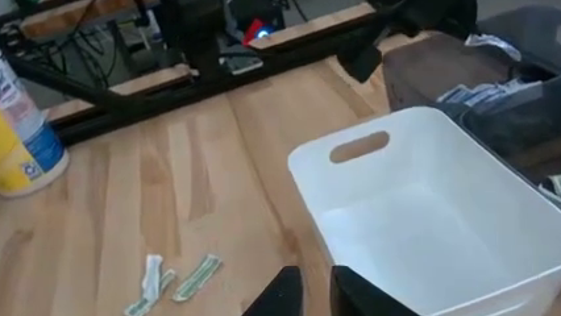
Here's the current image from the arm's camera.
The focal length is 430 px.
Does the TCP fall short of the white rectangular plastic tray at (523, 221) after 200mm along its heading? No.
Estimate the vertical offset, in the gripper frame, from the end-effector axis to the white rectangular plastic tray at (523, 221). Down 49mm.
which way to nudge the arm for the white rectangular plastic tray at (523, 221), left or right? Right.
